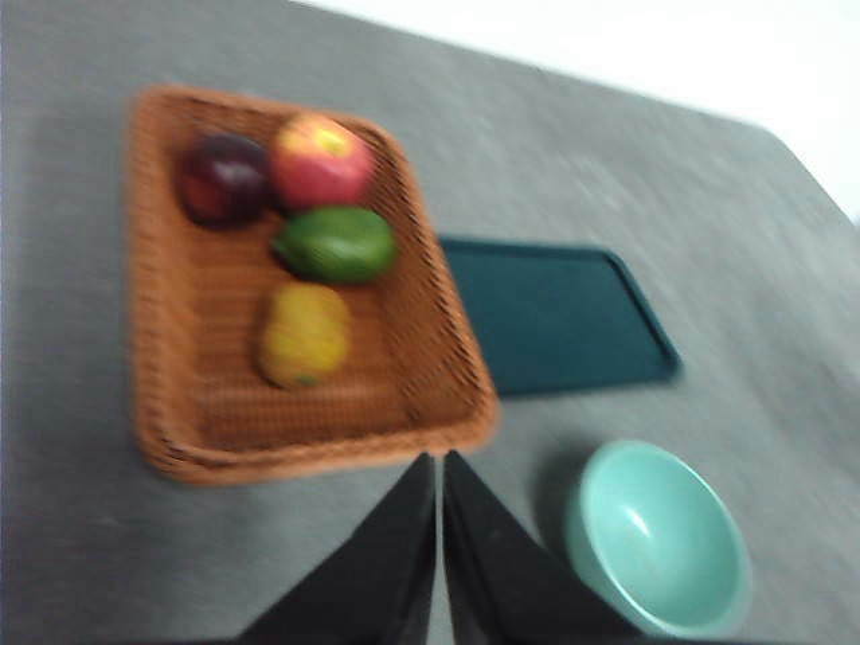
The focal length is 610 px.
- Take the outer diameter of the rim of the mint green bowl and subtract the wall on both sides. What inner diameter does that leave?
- ~10.9 cm
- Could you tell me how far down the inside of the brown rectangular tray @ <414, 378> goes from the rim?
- ~5.3 cm
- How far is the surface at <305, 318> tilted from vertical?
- ~82 degrees
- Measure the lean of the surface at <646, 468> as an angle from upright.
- ~18 degrees
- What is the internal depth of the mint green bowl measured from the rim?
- ~5.4 cm
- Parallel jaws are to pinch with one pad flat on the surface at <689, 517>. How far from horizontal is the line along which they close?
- ~20 degrees
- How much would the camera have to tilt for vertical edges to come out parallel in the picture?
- ~45 degrees
